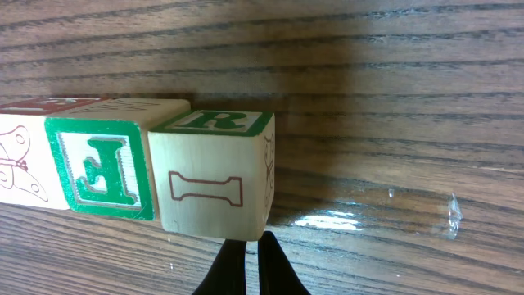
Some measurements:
- In the image from the wrist camera, what shift lines the gripper up on the butterfly block at (20, 175)? Report lengths in cm. Reply in plain English.
- Just 7.3 cm to the left and 2.9 cm up.
